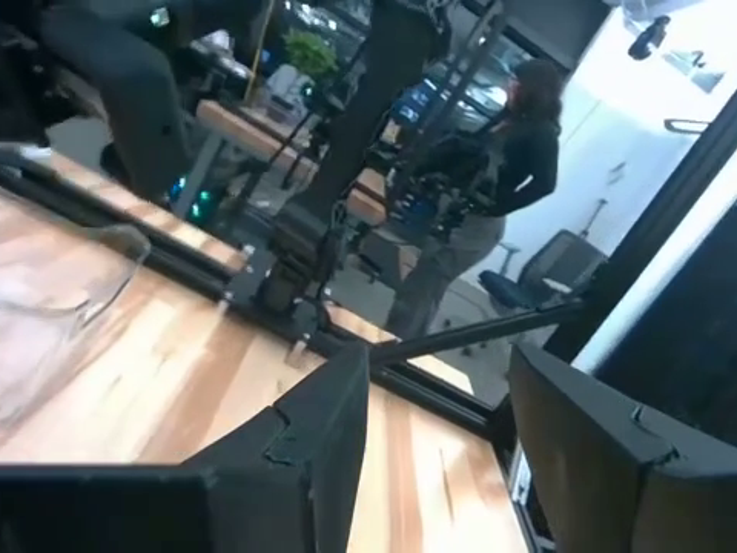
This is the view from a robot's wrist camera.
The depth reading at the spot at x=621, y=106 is 13.1 feet.
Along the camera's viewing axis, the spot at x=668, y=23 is 12.3 feet out.
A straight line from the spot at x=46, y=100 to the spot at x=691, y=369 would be 9.5 feet long.
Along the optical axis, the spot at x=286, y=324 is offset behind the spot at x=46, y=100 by 1.4 feet.
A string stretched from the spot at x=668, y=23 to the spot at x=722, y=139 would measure 13.7 feet.
